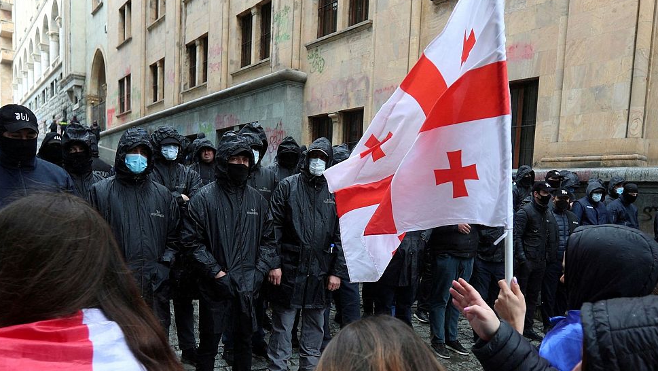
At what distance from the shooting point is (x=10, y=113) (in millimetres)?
3956

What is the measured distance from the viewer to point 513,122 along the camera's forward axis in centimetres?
1073

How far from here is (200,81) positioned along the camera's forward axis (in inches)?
880

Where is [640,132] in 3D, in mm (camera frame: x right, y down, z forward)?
(5047, -858, 8510)

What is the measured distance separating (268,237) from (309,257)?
42 cm

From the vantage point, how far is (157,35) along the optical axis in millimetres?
26090

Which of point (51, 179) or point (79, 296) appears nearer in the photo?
point (79, 296)

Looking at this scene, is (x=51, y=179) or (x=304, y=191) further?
(x=304, y=191)

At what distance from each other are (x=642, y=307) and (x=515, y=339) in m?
0.77

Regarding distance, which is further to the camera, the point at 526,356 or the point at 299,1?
the point at 299,1

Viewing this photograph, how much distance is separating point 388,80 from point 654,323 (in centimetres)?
1258

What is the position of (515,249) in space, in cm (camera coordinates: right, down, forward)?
(220, 75, 621)

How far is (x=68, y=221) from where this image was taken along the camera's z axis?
155 centimetres

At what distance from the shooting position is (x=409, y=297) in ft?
19.3

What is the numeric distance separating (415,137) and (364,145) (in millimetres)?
338

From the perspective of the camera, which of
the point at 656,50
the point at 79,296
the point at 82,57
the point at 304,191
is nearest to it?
the point at 79,296

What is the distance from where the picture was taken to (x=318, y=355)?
4.90 m

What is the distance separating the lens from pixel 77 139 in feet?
18.0

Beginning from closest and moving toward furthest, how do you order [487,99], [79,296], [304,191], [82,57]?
[79,296] → [487,99] → [304,191] → [82,57]

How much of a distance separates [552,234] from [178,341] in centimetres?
448

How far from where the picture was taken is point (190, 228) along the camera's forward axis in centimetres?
433

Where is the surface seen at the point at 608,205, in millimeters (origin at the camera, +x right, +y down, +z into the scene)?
(4158, 293, 7754)

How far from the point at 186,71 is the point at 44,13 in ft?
103
